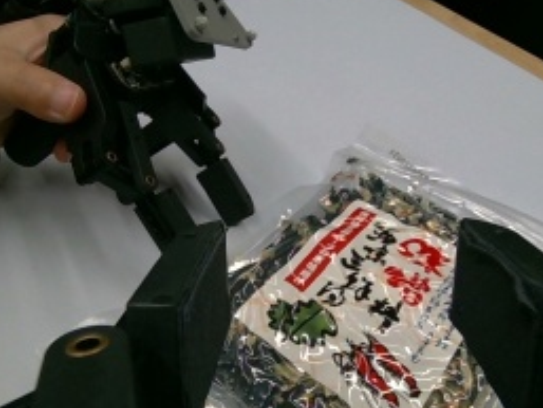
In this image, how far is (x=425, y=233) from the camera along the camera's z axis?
0.908 ft

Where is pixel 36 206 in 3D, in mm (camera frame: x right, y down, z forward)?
(-156, 2, 317)

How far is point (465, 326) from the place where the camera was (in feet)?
0.30

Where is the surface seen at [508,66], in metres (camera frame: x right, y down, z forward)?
(0.244, -0.142, 0.461)

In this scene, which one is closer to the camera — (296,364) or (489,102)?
(296,364)

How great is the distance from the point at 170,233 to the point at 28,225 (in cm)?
12.4

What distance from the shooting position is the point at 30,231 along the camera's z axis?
0.988 ft

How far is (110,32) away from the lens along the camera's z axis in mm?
234

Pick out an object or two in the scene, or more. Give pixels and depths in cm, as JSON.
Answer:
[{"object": "packet", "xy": [353, 318], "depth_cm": 23.4}]

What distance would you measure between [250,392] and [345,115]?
0.26 meters

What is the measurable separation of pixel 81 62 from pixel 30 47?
35 millimetres

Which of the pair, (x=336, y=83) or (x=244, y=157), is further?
(x=336, y=83)

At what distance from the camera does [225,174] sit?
0.951ft

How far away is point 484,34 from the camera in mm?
548

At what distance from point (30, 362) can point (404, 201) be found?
234 millimetres

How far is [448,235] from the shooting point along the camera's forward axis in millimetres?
276

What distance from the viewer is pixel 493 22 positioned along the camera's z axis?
1.48m
